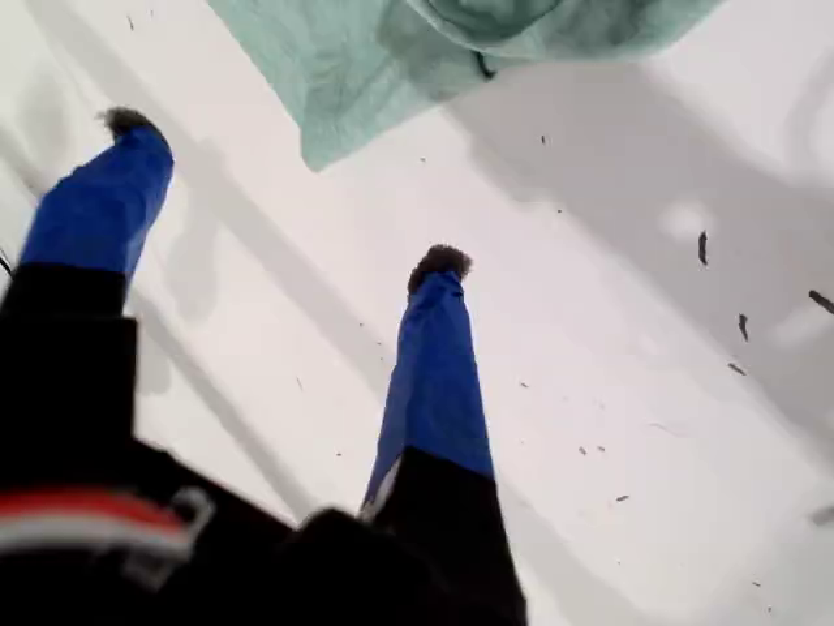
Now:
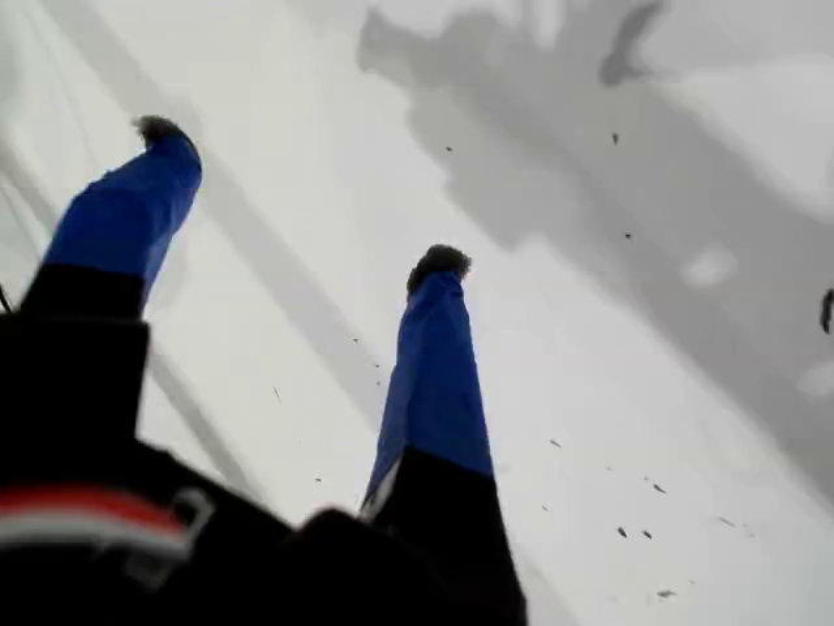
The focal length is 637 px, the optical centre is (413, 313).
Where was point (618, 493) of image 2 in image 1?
[574, 416]
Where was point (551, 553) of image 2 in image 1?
[529, 482]
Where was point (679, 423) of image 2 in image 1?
[611, 346]
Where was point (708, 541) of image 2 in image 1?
[647, 448]
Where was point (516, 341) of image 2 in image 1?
[483, 294]
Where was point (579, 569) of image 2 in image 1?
[552, 493]
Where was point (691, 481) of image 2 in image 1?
[626, 396]
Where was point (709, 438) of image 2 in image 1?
[634, 355]
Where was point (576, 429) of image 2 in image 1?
[536, 364]
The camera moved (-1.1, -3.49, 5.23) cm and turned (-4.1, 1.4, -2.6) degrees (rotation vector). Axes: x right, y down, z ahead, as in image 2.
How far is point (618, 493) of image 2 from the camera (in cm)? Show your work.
Same point in image 1: (574, 416)
Lens distortion: small
Without the rotation = (574, 416) rotated by (4.1, -1.4, 2.6) degrees = (552, 376)
Disparity in y = 376 − 493 = -117 px
Pixels from centre = 376 − 313 = 63 px
Depth = (focal length × move down − pixels from centre × move ahead) ÷ disparity = (637 × (-3.49) − 63 × 5.23) ÷ (-117) = (-2223.13 − 329.49) ÷ (-117) = -2552.62 ÷ (-117) = 21.8 cm
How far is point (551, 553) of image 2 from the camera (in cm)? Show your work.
Same point in image 1: (529, 482)
Lens distortion: small
Without the rotation = (529, 482) rotated by (4.1, -1.4, 2.6) degrees = (505, 438)
Disparity in y = 438 − 553 = -115 px
Pixels from centre = 438 − 313 = 125 px
Depth = (focal length × move down − pixels from centre × move ahead) ÷ disparity = (637 × (-3.49) − 125 × 5.23) ÷ (-115) = (-2223.13 − 653.75) ÷ (-115) = -2876.88 ÷ (-115) = 25.0 cm
